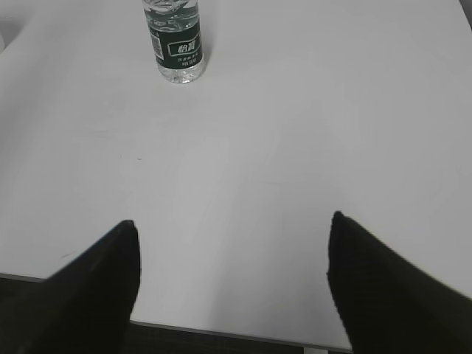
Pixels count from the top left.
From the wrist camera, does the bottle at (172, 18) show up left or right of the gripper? left
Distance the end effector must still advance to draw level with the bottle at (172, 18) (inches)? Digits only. 13.1
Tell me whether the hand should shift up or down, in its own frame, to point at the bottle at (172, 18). up
